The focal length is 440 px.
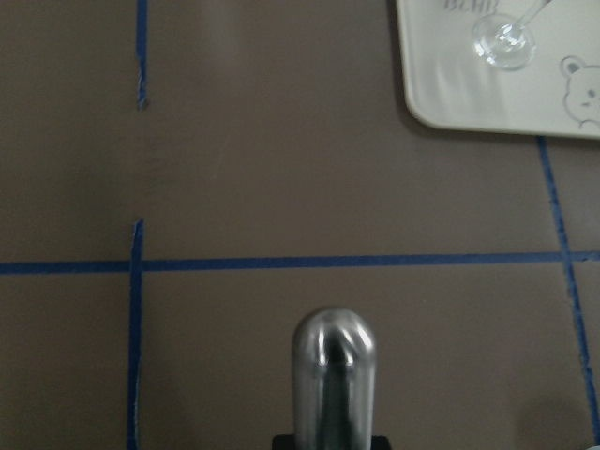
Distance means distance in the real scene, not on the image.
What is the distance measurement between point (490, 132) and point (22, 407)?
1.576 feet

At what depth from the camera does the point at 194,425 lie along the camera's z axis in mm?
345

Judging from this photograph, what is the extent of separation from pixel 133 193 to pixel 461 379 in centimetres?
33.0

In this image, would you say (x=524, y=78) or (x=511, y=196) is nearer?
(x=511, y=196)

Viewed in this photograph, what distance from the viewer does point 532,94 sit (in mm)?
458

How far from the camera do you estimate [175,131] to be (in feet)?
1.30

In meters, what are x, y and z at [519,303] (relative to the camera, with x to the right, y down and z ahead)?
(0.205, 0.071, 0.407)

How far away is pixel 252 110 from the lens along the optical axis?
411 millimetres

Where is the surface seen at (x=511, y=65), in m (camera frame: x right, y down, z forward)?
(0.223, -0.172, 0.461)

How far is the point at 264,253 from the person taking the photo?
38.2cm

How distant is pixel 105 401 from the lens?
0.34m

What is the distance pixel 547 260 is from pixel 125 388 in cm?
39.6

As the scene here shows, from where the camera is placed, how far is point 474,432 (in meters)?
0.38

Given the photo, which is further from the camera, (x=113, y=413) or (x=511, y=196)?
(x=511, y=196)

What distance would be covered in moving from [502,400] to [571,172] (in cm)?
23.9

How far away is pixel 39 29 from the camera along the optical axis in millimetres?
399

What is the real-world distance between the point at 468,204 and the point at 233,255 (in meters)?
0.23

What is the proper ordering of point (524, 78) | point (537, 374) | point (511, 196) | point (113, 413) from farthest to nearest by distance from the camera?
point (524, 78) → point (511, 196) → point (537, 374) → point (113, 413)

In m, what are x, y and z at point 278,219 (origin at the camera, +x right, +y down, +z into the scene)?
(-0.019, -0.007, 0.391)

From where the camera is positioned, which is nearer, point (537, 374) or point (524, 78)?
point (537, 374)

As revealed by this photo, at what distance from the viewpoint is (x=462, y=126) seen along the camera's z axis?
431 mm

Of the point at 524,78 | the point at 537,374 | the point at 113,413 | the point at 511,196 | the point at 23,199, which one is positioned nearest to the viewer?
the point at 113,413

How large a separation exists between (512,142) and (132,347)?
0.41 metres
